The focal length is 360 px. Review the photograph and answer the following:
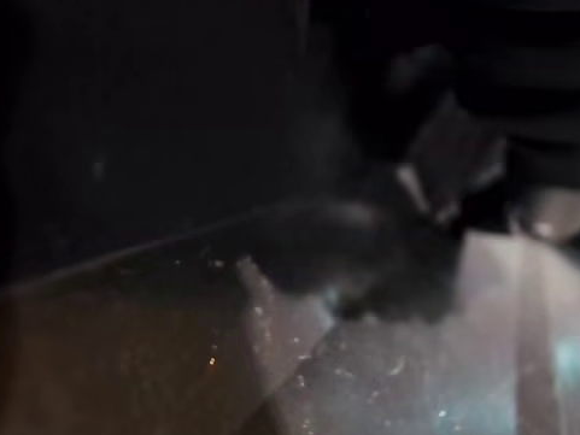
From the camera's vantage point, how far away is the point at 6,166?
7.0cm

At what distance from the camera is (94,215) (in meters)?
0.08

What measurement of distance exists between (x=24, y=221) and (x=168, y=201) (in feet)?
0.09

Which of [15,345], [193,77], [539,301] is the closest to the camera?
[15,345]

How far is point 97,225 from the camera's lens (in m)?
0.08

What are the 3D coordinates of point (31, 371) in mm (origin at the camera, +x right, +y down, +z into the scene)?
(-42, 25, 58)

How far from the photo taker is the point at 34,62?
0.249 feet

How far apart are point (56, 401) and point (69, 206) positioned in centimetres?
3.7

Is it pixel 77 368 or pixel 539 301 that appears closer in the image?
pixel 77 368

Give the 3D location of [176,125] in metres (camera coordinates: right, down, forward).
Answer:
(-0.027, -0.022, 0.088)

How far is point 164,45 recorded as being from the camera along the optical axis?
82 mm

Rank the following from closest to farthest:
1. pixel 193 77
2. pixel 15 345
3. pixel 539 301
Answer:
pixel 15 345 → pixel 193 77 → pixel 539 301

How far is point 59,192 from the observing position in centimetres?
7.4

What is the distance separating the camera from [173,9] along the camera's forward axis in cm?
7.4

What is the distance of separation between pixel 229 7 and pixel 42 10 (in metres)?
0.04

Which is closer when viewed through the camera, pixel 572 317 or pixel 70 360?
pixel 70 360

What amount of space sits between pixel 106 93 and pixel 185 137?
0.02 metres

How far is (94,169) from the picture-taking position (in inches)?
3.10

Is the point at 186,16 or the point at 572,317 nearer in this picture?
the point at 186,16

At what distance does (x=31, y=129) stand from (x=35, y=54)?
1.6 centimetres

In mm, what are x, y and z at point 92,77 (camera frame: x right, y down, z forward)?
(-43, -31, 81)

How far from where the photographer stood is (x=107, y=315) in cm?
7.1
